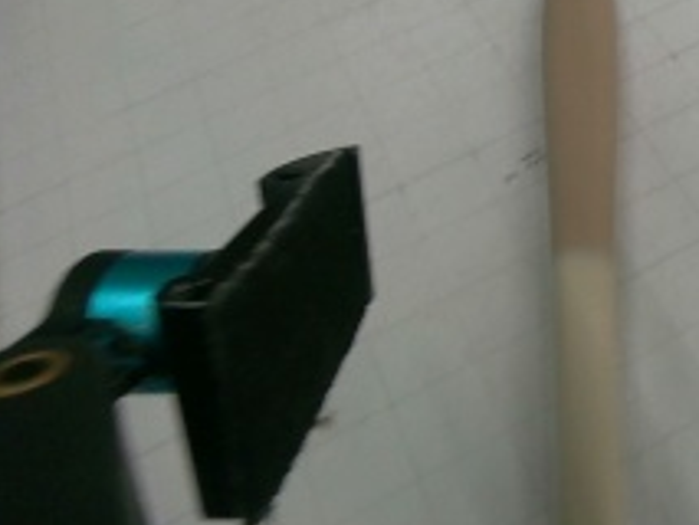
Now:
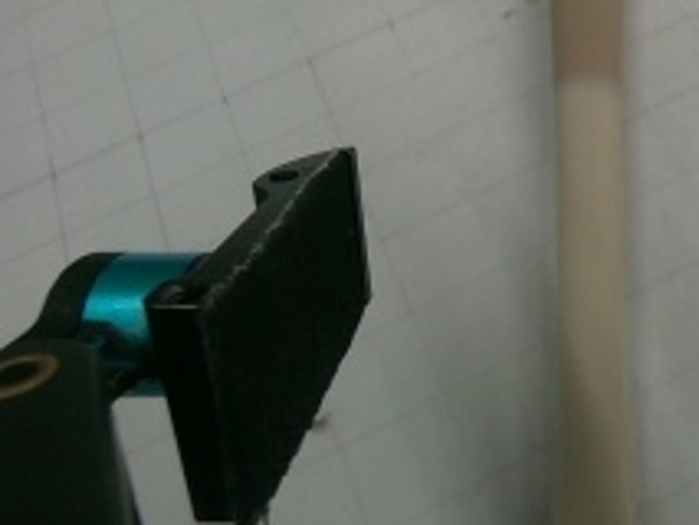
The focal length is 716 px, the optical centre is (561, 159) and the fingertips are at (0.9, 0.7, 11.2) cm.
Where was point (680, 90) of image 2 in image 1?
[670, 252]
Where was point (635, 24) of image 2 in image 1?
[627, 181]
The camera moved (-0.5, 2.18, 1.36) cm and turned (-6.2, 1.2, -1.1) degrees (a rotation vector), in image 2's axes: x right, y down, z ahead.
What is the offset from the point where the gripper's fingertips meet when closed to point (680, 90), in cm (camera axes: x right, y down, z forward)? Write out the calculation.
In image 1: (670, 252)
Lens distortion: small
Without the rotation = (670, 252) rotated by (6.2, -1.2, 1.1) degrees = (653, 176)
Parallax in y = 176 - 90 = 86 px
Pixels from centre = 176 - 159 = 17 px
Depth = (focal length * move down - pixels from centre * move ahead) / parallax = (716 * 2.18 - 17 * 1.36) / 86 = (1560.88 - 23.12) / 86 = 1537.76 / 86 = 17.9 cm
Right of the camera = (x - centre x) * depth / focal length = (680 - 561) * 17.9 / 716 = 3.0 cm
Down from the camera = (y - centre y) * depth / focal length = (90 - 159) * 17.9 / 716 = -1.7 cm
From the fingertips = (right, down, depth) - fingertips = (3.0, -1.7, 17.9) - (0.9, 0.7, 11.2) = (2.1, -2.4, 6.7) cm
Between the fingers? no
